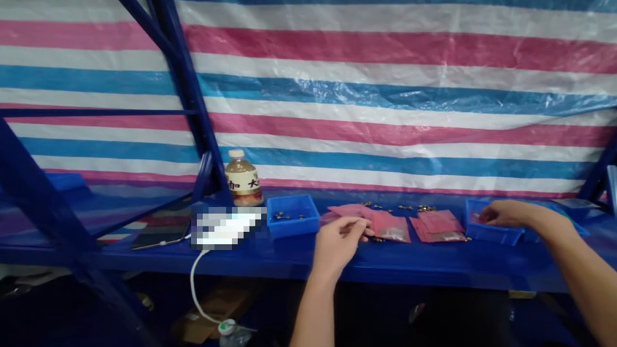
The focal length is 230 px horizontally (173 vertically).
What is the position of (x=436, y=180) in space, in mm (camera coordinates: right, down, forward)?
(396, 25, 645)

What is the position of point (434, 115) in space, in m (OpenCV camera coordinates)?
(0.326, -0.202, 0.559)

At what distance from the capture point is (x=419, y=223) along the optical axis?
17.73 inches

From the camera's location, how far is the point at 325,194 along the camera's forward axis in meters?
0.77

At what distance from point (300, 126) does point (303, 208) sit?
31.0 centimetres

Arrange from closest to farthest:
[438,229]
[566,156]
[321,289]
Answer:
1. [321,289]
2. [438,229]
3. [566,156]

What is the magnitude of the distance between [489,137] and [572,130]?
21.9cm

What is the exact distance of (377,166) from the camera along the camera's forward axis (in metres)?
0.70

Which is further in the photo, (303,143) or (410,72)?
(303,143)

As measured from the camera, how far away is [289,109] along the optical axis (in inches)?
26.96

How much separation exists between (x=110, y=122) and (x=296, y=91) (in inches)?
24.81

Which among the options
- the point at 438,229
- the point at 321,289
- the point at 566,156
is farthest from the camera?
the point at 566,156

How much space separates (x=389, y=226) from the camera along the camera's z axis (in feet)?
1.41

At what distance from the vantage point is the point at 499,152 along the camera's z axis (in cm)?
55.9

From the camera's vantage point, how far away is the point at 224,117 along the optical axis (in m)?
0.77

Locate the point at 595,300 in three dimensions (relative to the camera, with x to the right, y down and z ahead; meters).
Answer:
(0.329, 0.195, 0.178)

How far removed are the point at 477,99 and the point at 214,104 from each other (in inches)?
28.02

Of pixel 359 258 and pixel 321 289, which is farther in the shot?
pixel 359 258

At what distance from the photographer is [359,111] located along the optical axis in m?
0.62

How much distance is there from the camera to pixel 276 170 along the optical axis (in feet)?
2.65

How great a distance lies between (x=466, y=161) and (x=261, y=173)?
2.134 ft

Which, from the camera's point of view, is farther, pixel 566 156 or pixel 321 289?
pixel 566 156

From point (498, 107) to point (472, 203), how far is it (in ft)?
1.10
